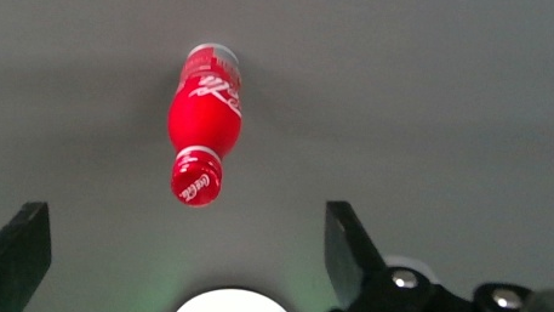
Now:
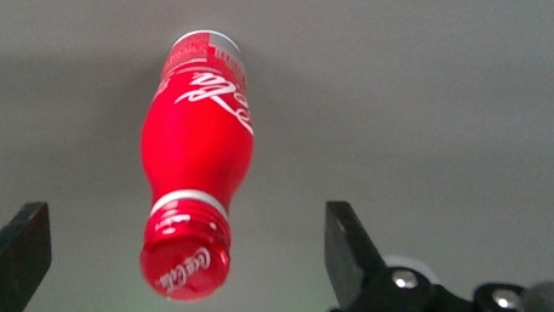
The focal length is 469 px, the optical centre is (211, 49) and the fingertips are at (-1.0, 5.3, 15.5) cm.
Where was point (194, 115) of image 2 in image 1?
[200, 105]
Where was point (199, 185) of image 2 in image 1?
[203, 143]
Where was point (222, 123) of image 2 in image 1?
[218, 109]
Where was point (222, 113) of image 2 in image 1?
[218, 102]
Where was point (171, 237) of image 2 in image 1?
[187, 170]
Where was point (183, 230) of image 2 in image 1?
[194, 165]
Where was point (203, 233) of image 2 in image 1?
[206, 168]
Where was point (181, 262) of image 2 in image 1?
[193, 182]
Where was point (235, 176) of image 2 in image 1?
[228, 147]
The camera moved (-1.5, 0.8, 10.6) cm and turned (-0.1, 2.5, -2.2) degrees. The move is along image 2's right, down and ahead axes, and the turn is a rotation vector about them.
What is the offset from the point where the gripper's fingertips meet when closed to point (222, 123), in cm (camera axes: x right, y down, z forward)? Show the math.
Match in image 1: (218, 109)
Lens distortion: small
Corrected for the turn = (218, 109) rotated by (0.1, -2.5, 2.2) degrees = (195, 108)
Shift in x = 195 − 222 = -27 px
Pixels from centre = 195 − 211 = -16 px
Depth = (focal length × move right − pixels from centre × move ahead) / shift = (469 × (-1.5) − (-16) × 10.6) / (-27) = (-703.5 − (-169.6)) / (-27) = -533.9 / (-27) = 19.8 cm
Right of the camera = (x − centre x) × depth / focal length = (222 − 211) × 19.8 / 469 = 0.5 cm
Down from the camera = (y − centre y) × depth / focal length = (123 − 49) × 19.8 / 469 = 3.1 cm
Offset = (right, down, depth) − fingertips = (0.5, 3.1, 19.8) − (-1.0, 5.3, 15.5) = (1.5, -2.2, 4.3) cm
Is that point where the fingertips would close? no
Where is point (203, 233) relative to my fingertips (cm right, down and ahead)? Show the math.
Match in image 1: (206, 168)
Lens distortion: small
Corrected for the turn = (206, 168) rotated by (0.1, -2.5, 2.2) degrees = (181, 167)
Shift in y = 167 − 233 = -66 px
Pixels from centre = 167 − 49 = 118 px
Depth = (focal length × move down − pixels from centre × move ahead) / shift = (469 × 0.8 − 118 × 10.6) / (-66) = (375.2 − 1250.8) / (-66) = -875.6 / (-66) = 13.3 cm
Right of the camera = (x − centre x) × depth / focal length = (203 − 211) × 13.3 / 469 = -0.2 cm
Down from the camera = (y − centre y) × depth / focal length = (233 − 49) × 13.3 / 469 = 5.2 cm
Offset = (right, down, depth) − fingertips = (-0.2, 5.2, 13.3) − (-1.0, 5.3, 15.5) = (0.8, -0.1, -2.2) cm
Is that point where the fingertips would close? yes
